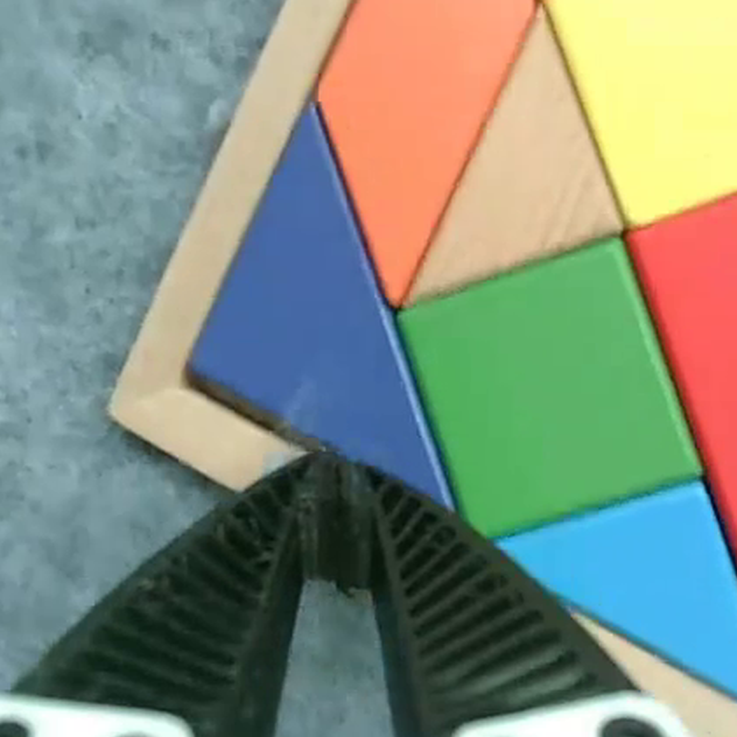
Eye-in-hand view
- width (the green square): 3.4 centimetres
